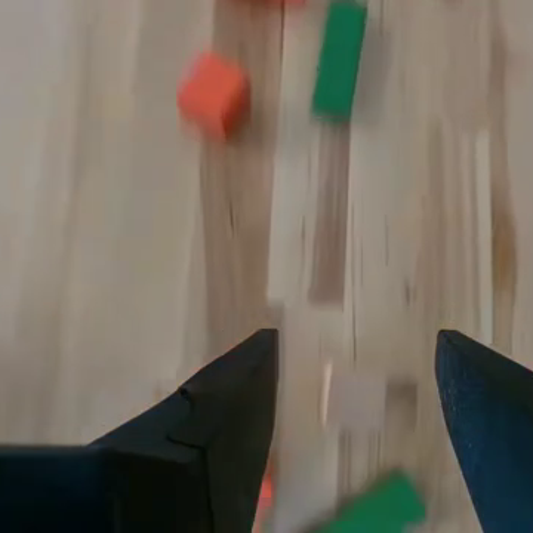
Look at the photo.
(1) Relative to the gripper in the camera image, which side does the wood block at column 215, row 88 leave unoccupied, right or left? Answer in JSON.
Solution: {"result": "right"}
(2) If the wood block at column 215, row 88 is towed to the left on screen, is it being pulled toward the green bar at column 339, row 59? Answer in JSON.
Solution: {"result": "no"}
